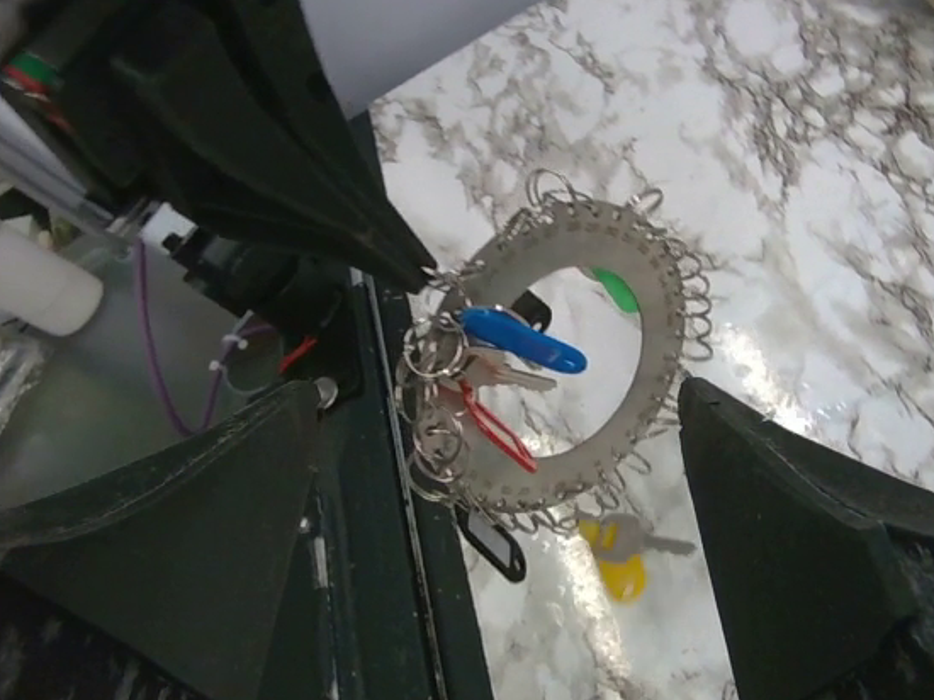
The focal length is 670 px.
Fingertips to the red key at (484, 418), what's the distance, in centimetres?
Distance from the fingertips to the red key at (484, 418): 11.1 centimeters.
Is the separation between the yellow key at (617, 554) and the tool tip below 38 centimeters?
Yes.
What is the remaining forward travel for the fingers to reach the blue tag at (518, 340), in centimetres?
The gripper's remaining advance to be level with the blue tag at (518, 340) is 6.0 centimeters.
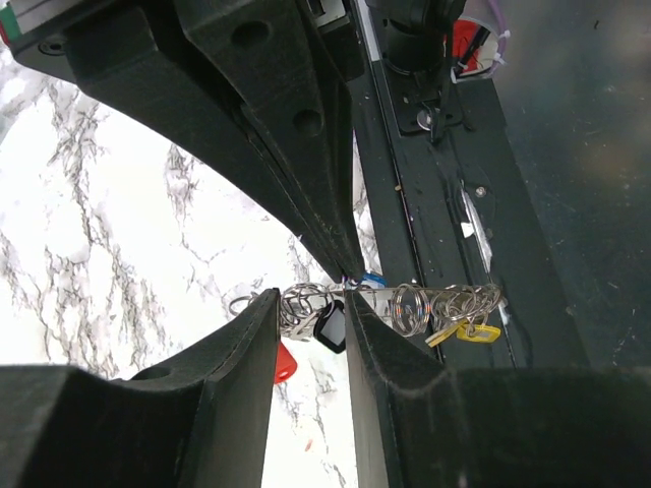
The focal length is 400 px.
Fingertips to the black-tagged key at (330, 327), what's the distance, in centimetres?
Distance from the fingertips to the black-tagged key at (330, 327): 4.5 centimeters.
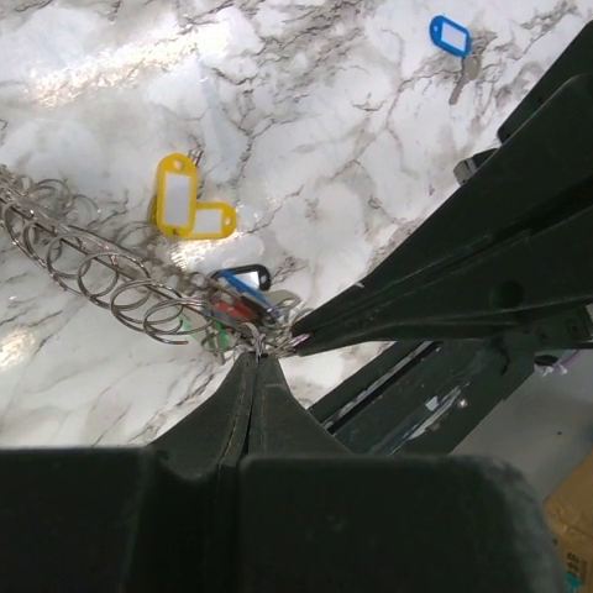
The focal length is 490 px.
Fingertips to the separate blue-tagged key, what's the distance, in centimetres?
Distance from the fingertips to the separate blue-tagged key: 36.4 centimeters.
